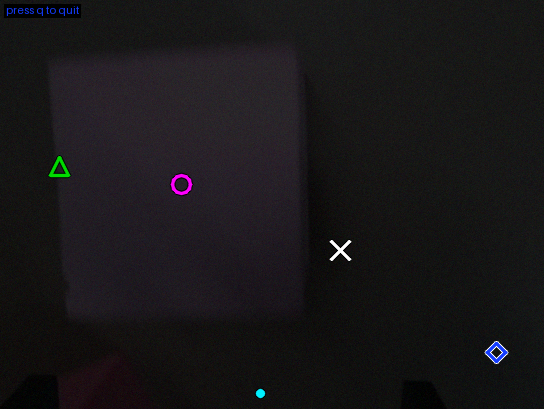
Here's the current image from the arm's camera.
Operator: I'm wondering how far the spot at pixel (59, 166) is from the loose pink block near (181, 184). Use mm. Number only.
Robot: 30
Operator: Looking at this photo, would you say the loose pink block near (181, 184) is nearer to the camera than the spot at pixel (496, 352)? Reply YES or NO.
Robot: YES.
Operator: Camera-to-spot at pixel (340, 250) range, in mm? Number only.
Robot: 198
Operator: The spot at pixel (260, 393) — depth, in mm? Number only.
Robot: 209
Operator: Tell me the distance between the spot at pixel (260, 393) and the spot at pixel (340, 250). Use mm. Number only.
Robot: 59
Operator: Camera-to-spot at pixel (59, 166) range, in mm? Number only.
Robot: 140
